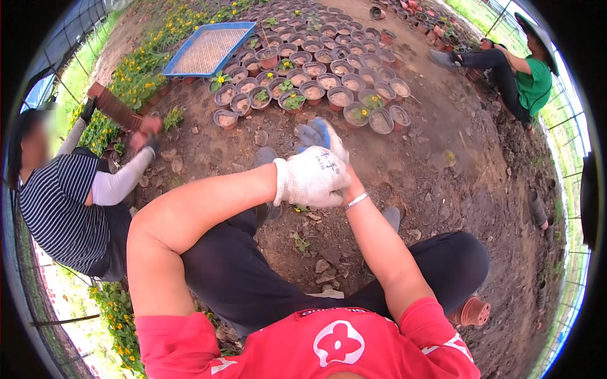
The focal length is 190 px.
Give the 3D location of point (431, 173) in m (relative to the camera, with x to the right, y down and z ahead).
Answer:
(0.530, -0.111, 0.648)

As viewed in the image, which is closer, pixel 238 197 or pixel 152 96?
pixel 238 197

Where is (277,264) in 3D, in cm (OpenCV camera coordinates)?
(-8.3, 22.8, 66.7)

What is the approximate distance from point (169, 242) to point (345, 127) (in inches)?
27.52

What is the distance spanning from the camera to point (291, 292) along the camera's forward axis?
1.263 ft

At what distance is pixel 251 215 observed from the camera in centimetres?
37.5

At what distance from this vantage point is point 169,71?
706 mm

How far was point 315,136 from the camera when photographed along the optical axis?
0.439m

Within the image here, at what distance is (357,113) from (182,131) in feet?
2.483

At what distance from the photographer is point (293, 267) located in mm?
660

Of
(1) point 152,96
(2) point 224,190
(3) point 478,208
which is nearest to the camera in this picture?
(2) point 224,190

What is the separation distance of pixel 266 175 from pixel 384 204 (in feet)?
1.762

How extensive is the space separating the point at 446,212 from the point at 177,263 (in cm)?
83.1

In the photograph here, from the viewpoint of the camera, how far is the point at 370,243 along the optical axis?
1.051ft

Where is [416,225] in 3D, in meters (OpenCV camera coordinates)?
(0.439, 0.093, 0.634)

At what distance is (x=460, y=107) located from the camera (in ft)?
2.017

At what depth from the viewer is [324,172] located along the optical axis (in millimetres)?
256

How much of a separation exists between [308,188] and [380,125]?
0.553 m

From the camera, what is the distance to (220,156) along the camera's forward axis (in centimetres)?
73.2

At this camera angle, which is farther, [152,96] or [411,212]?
[152,96]

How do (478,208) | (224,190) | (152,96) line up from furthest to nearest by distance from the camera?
1. (152,96)
2. (478,208)
3. (224,190)

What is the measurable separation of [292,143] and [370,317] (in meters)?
0.619
